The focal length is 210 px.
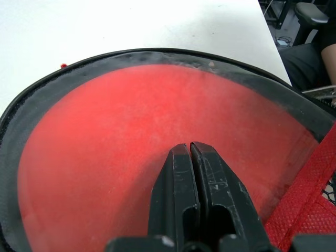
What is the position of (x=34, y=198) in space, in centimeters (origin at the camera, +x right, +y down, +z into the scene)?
(-6.1, 3.2, 9.1)

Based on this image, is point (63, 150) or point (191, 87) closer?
point (63, 150)

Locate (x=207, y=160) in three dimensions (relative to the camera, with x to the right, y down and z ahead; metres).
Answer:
(0.014, 0.012, 0.075)

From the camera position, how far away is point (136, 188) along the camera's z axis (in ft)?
0.322

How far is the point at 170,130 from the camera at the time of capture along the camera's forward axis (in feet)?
0.404

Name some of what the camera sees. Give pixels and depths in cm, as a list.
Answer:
- paddle (137, 146): 11.3 cm

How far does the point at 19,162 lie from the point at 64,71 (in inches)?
2.73

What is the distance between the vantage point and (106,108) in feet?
0.422

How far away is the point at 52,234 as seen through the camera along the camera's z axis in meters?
0.084

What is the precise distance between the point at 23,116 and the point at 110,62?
72 millimetres

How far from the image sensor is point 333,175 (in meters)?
0.092

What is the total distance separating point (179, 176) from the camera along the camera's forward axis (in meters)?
0.069

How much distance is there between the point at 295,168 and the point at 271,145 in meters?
0.018

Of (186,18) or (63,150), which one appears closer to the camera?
(63,150)

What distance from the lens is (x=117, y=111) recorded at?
127mm

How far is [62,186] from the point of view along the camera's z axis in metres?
0.097

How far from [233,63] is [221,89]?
0.034 metres
